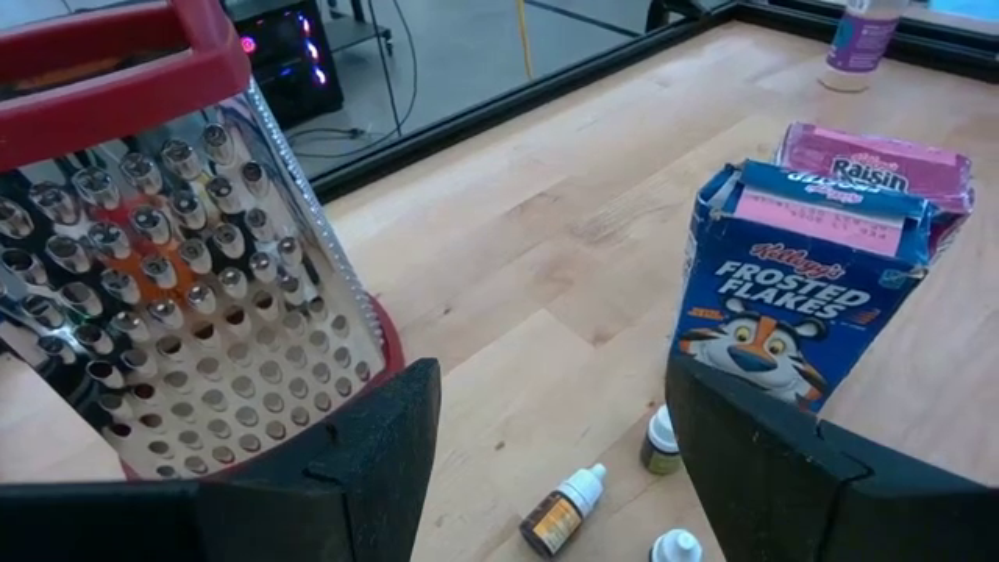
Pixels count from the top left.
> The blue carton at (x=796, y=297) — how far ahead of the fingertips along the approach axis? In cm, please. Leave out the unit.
9
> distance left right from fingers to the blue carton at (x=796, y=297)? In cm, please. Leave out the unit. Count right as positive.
+11
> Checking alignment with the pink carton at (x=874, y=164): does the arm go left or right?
right
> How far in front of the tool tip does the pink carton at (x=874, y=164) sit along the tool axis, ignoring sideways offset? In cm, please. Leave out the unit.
12
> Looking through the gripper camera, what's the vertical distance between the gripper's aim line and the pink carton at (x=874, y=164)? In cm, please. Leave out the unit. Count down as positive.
-3
